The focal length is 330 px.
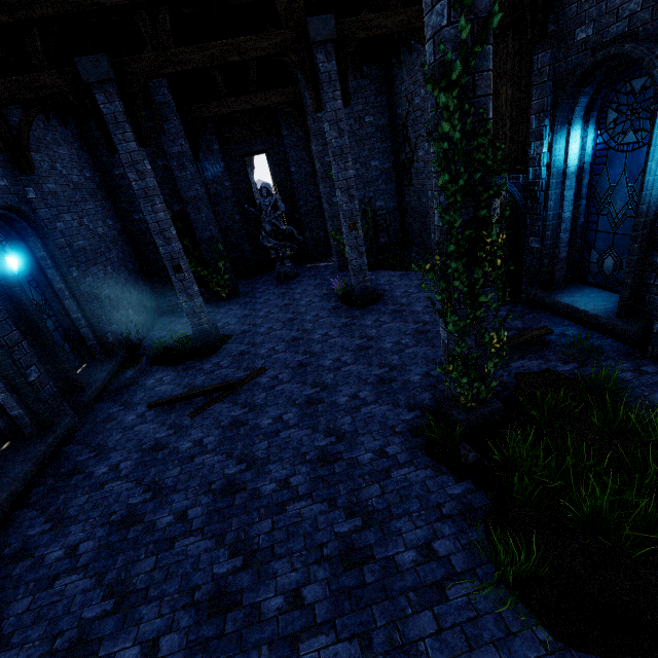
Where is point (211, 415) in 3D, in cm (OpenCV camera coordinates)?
(-240, 177, 670)

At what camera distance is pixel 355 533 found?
13.0 ft

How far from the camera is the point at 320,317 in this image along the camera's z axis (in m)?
10.2

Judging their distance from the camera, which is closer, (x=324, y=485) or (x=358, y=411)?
(x=324, y=485)

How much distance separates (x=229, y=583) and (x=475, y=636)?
8.42 feet

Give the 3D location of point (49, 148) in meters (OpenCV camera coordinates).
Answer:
(-7.71, -4.98, 9.09)

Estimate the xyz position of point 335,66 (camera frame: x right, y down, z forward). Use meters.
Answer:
(0.16, -6.26, 7.84)

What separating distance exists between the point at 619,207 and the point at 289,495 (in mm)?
7495

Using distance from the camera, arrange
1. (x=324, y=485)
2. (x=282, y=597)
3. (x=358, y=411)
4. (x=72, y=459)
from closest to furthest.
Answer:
1. (x=282, y=597)
2. (x=324, y=485)
3. (x=358, y=411)
4. (x=72, y=459)

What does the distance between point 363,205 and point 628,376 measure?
10.9 m

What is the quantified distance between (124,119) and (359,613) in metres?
9.93

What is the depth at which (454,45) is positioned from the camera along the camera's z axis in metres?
2.98

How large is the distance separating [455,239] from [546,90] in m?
5.13

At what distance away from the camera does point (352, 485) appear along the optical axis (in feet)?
15.0

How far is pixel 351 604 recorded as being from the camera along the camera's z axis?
3326mm

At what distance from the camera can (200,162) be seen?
1443 centimetres

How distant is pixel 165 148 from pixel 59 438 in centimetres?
995

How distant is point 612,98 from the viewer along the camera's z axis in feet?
18.4

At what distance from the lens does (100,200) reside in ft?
36.6

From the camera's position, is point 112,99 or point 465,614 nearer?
point 465,614

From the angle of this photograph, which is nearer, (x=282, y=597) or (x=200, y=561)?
(x=282, y=597)

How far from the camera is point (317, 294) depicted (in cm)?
1224

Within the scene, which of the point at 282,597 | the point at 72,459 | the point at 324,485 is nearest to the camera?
the point at 282,597
